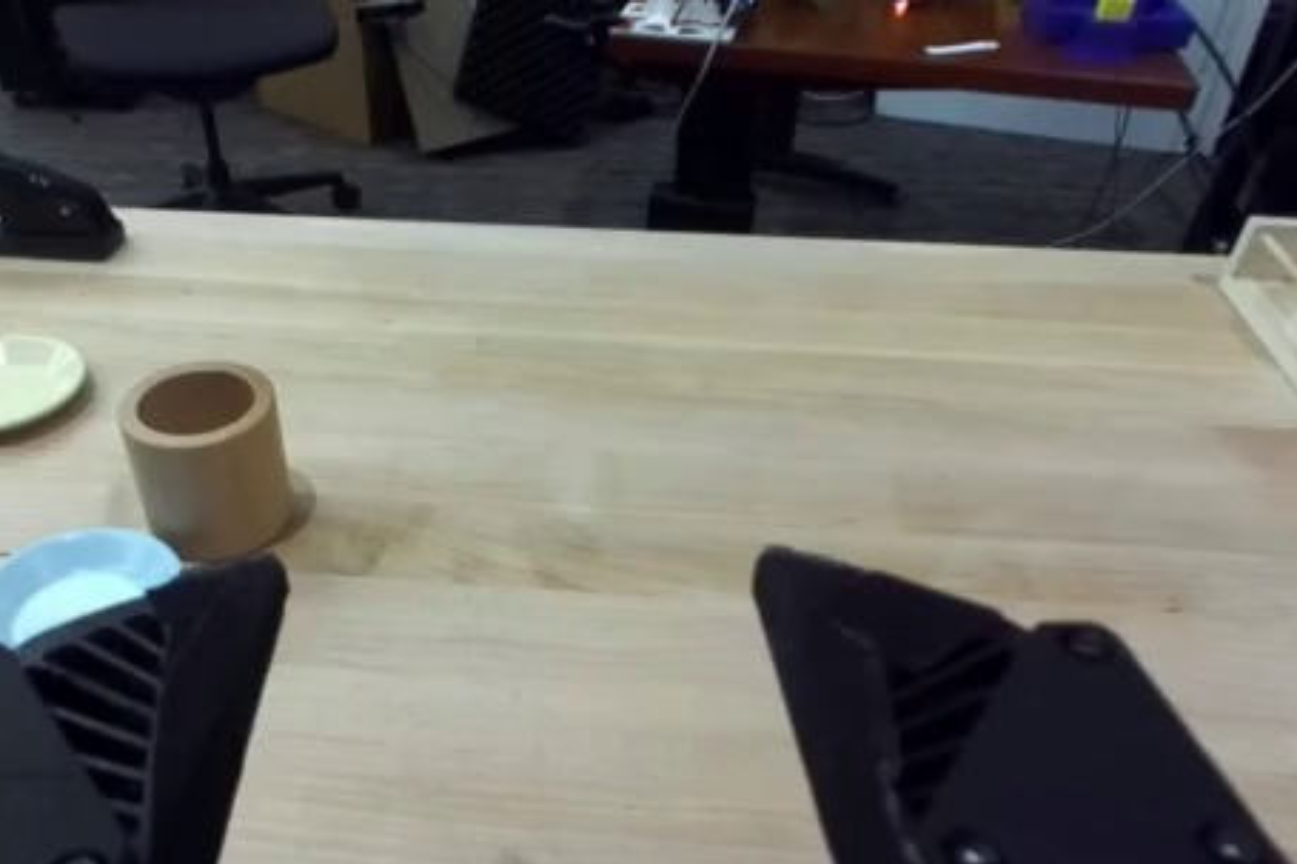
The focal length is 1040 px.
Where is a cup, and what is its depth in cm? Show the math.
Pixel: (206, 460)
Opposite edges: (136, 480), (282, 441)
Span in the image = sqrt((282 - 136)**2 + (480 - 441)**2) = 151 px
Real span ~ 5.6 cm
Distance = focal length * real span / span in the image = 1040 * 5.6 / 151 = 38.6 cm
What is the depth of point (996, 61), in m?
1.216
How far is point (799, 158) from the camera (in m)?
2.747
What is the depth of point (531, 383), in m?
0.515
